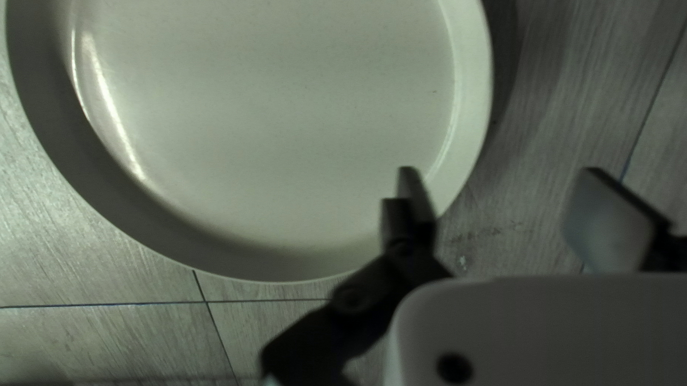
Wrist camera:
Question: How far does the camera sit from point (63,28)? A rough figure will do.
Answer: Approximately 8 inches

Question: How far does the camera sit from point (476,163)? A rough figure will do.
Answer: Approximately 9 inches

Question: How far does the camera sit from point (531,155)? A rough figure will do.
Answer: Approximately 9 inches

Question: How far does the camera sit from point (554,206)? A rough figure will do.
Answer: Approximately 10 inches

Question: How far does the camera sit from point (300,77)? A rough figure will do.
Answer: Approximately 8 inches

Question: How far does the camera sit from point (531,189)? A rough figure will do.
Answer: Approximately 10 inches

